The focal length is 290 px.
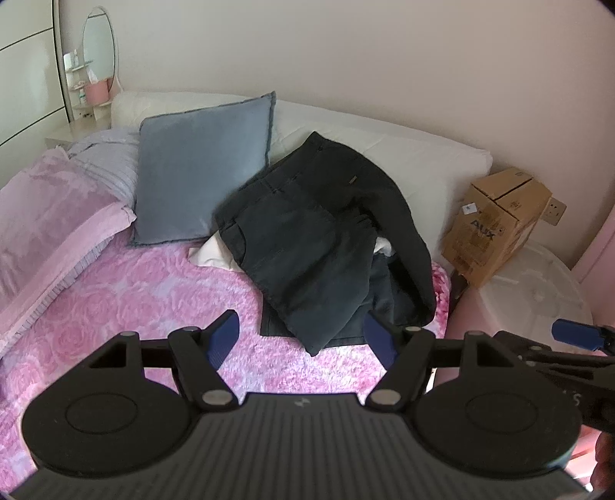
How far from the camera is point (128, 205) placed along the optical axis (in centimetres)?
62.3

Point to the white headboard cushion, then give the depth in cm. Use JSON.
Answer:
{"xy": [423, 165], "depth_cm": 64.1}

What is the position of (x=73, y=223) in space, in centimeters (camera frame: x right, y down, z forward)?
(-51.6, -5.5, 49.9)

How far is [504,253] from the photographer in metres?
0.539

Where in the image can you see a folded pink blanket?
(50, 215)

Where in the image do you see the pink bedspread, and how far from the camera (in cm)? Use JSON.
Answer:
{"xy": [154, 292], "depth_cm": 58.1}

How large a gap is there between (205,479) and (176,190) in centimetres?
68.4

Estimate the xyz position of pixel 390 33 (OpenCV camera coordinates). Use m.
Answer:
(0.237, -0.572, 0.583)

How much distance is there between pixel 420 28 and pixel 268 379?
0.888 meters

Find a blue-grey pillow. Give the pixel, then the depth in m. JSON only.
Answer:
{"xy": [200, 173], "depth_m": 0.625}

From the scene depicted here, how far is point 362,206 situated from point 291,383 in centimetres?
39.2

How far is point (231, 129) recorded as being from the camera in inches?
24.71

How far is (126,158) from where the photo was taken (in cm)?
70.4

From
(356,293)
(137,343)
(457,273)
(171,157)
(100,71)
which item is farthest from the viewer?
(100,71)

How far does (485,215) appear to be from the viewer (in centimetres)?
53.4

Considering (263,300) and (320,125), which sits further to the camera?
(320,125)

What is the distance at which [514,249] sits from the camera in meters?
0.613

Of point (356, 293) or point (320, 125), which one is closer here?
point (356, 293)

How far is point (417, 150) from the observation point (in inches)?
25.37

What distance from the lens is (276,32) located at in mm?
685

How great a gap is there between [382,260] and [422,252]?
114mm
